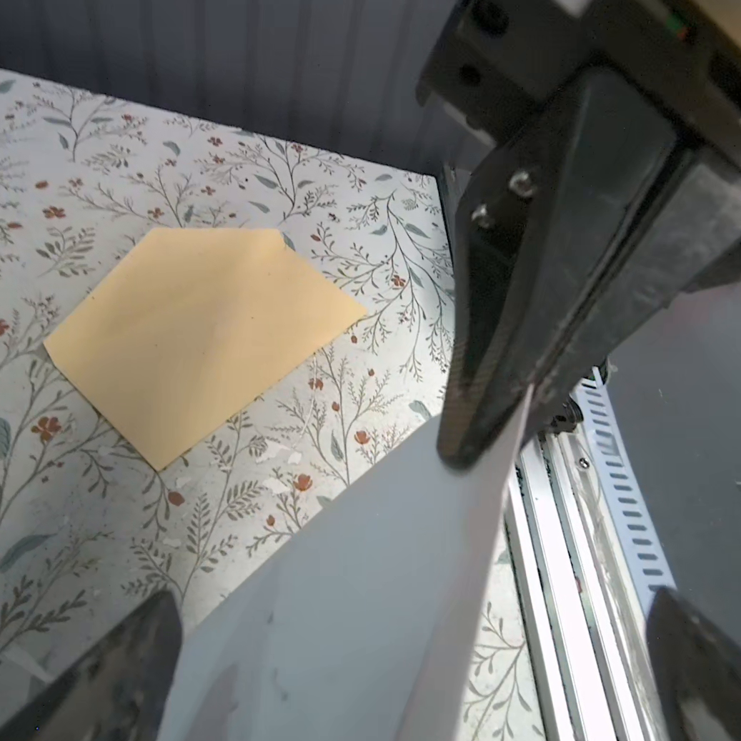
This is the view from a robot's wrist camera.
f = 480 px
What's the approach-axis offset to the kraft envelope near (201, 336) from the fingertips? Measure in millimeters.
289mm
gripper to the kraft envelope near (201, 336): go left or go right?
left
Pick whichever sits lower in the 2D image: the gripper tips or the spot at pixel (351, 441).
the gripper tips
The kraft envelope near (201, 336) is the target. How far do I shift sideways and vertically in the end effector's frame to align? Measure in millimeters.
165mm to the left, then 82mm down
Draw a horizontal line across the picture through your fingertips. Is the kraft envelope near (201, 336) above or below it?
above
